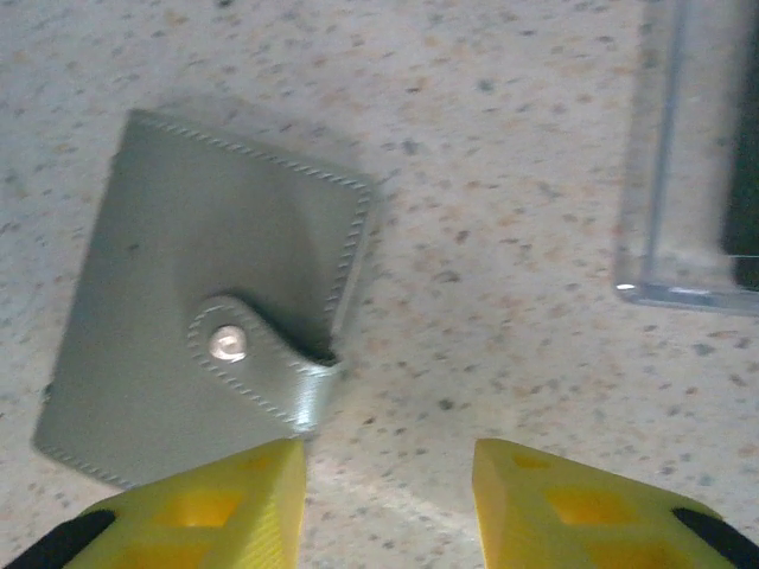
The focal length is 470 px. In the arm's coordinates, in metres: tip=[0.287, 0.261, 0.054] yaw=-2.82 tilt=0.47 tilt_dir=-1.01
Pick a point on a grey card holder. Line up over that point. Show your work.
Grey card holder: pixel (198, 356)
Going straight down, the gripper lands at: (404, 406)
Gap right in the image ≈ -0.057 m
Gap up in the image ≈ 0.016 m
Image right, in the arm's axes = (cos(yaw), sin(yaw)) = (cos(-2.82), sin(-2.82)) = (-0.949, -0.316)
Image up, in the arm's axes = (-sin(yaw), cos(yaw)) = (0.316, -0.949)
Move = gap right × image right + gap up × image up = -0.057 × (-0.949, -0.316) + 0.016 × (0.316, -0.949) = (0.059, 0.003) m
New position = tip + move = (0.287, 0.261) + (0.059, 0.003) = (0.346, 0.264) m
Distance to move = √(0.059² + 0.003²) = 0.059 m
Lined up before moving (within 0.02 m)? 0.059 ≥ 0.02, so no
